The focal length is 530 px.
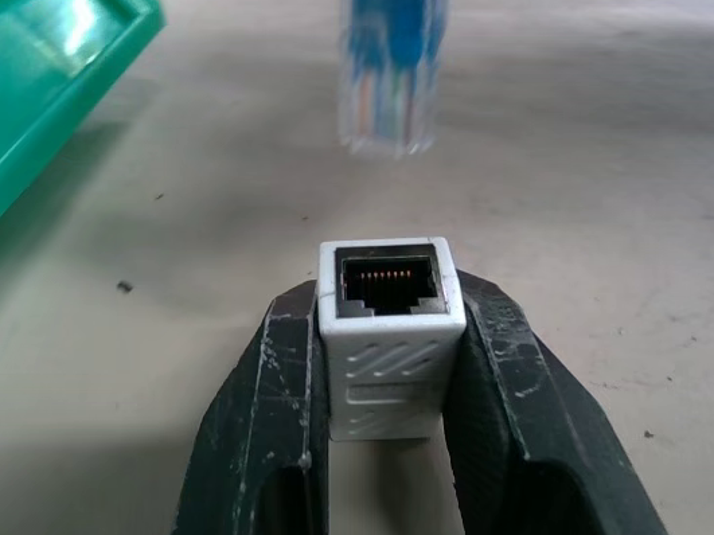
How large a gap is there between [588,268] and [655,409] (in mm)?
36

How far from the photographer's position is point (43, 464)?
3.44 inches

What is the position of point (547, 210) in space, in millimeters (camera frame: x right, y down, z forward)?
(48, -15, 137)

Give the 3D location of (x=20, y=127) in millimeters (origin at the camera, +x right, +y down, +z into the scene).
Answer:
(-75, -31, 113)

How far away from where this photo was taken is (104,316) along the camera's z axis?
0.111 m

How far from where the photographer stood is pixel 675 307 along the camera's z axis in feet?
0.378

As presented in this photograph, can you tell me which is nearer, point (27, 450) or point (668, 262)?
point (27, 450)

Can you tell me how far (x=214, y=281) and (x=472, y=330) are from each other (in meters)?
0.065

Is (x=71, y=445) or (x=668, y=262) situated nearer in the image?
(x=71, y=445)

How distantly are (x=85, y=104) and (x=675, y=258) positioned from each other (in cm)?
14.8

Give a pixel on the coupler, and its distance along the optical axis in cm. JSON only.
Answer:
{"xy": [387, 330], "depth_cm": 7.5}

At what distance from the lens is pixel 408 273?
8.7 cm

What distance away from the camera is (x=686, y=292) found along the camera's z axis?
118mm

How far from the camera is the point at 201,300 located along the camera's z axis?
0.114 metres

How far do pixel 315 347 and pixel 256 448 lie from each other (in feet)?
0.058

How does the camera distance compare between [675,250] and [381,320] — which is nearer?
[381,320]

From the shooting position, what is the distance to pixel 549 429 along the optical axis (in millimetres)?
61

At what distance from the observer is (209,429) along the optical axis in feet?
0.205
